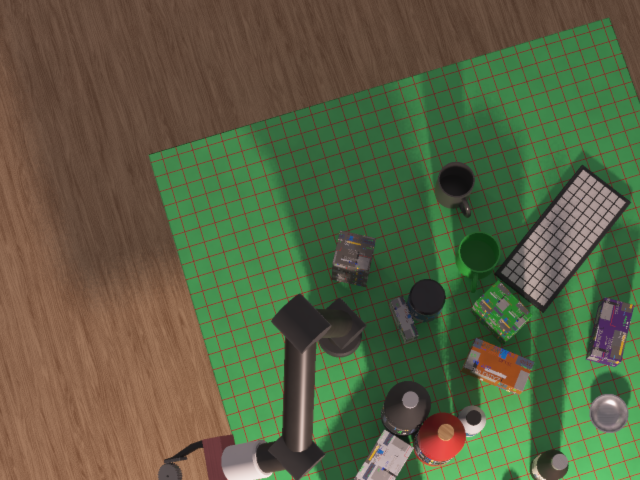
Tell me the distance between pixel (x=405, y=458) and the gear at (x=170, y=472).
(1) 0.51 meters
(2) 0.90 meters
(1) 0.51 meters
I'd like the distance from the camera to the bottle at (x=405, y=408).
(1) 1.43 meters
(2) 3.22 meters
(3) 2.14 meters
(2) 3.22 meters
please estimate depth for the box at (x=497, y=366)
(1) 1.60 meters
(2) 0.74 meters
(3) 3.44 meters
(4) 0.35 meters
(3) 3.44 meters
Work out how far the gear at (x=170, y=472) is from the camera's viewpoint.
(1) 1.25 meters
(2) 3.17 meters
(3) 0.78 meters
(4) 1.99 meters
(2) 3.17 meters
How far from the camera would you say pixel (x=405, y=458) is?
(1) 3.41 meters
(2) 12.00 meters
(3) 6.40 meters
(1) 3.41 meters
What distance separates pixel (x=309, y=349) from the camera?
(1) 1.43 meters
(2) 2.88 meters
(2) 2.88 meters
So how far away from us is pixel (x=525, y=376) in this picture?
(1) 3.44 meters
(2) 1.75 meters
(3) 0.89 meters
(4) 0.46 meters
(1) 3.44 meters
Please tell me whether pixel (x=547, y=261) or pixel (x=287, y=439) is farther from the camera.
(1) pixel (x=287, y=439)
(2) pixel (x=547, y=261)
(2) pixel (x=547, y=261)
